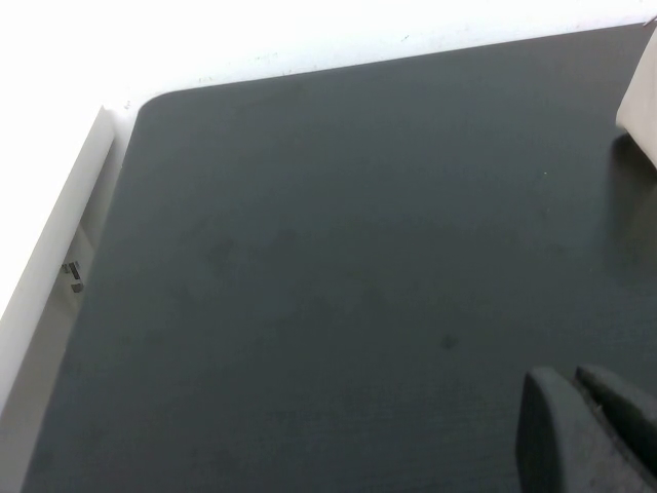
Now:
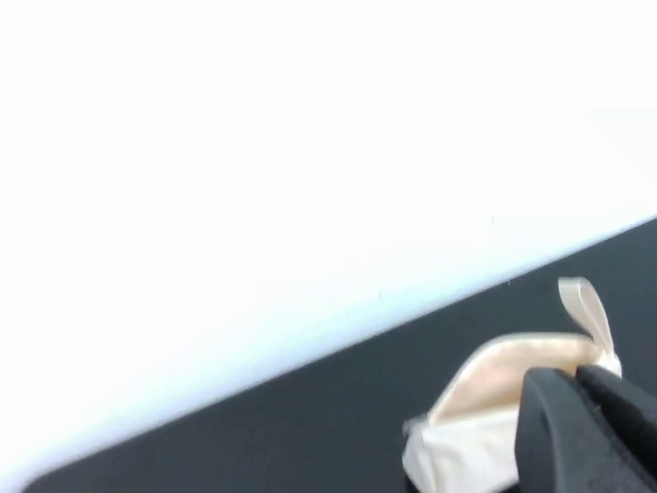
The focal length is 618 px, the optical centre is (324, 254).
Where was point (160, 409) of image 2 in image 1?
[306, 45]
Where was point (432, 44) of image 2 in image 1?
out of view
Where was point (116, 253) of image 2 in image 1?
out of view
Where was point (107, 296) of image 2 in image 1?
out of view
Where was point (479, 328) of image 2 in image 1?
out of view
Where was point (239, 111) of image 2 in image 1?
out of view
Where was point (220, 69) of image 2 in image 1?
out of view
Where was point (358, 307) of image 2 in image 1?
out of view
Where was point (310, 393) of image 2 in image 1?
[489, 60]
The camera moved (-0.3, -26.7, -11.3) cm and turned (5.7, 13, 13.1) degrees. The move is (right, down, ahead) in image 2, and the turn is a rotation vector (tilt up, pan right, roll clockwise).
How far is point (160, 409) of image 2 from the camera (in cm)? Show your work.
In image 1: (306, 45)
Lens distortion: small
With the camera's turn undone = (306, 45) rotated by (-5.7, -13, -13.1) degrees = (125, 130)
Shift in y = 130 − 409 = -279 px
Pixels from centre = 130 − 254 = -124 px
Depth = (focal length × move down − pixels from centre × move ahead) ÷ shift = (618 × (-26.7) − (-124) × (-11.3)) ÷ (-279) = (-16500.6 − 1401.2) ÷ (-279) = -17901.8 ÷ (-279) = 64.2 cm
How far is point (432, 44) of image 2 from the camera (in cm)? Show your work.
In image 1: out of view, so can't triangulate
Depth by eye ≈ 54.7 cm
